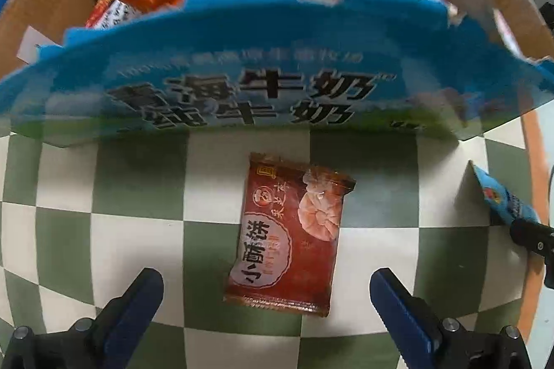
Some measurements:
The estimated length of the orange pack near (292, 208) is ten centimetres.
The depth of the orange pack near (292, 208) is sixteen centimetres.
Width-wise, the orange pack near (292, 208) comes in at six centimetres.
